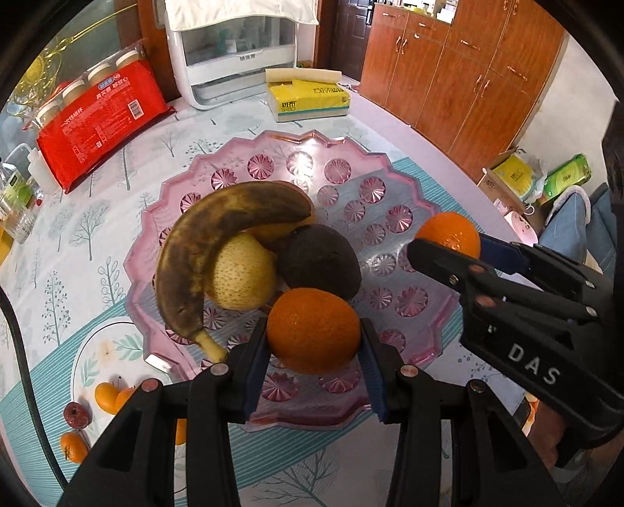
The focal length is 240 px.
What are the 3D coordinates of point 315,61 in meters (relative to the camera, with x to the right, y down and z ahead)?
(0.062, -2.662, 2.301)

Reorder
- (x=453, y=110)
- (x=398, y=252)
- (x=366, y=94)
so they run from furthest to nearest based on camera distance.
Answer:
(x=366, y=94) → (x=453, y=110) → (x=398, y=252)

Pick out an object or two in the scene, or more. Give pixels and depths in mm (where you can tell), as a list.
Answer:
- red pack [100, 129]
- white appliance [234, 55]
- browned banana [203, 242]: 133 mm
- white flowered plate [100, 351]
- pink glass fruit dish [351, 172]
- dark avocado [318, 259]: 167 mm

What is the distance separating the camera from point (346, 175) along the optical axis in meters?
0.246

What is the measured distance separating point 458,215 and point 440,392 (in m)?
0.106

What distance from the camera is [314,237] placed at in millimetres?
169

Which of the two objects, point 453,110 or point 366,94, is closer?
point 453,110

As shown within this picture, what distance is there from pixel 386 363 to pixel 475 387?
0.036 metres

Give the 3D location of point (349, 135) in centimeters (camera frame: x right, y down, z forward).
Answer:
(6.5, -21.3, 35.4)

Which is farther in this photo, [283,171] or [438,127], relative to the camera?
[438,127]

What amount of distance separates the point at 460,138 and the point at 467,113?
8.32 inches

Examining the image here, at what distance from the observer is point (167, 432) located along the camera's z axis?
2.14 inches

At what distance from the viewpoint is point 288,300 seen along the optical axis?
107 millimetres

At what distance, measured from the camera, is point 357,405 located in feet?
0.405

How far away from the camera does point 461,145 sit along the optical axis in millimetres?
1298

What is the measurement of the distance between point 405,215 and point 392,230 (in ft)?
0.064

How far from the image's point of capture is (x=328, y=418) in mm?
117

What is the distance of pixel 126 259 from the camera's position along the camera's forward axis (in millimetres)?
154
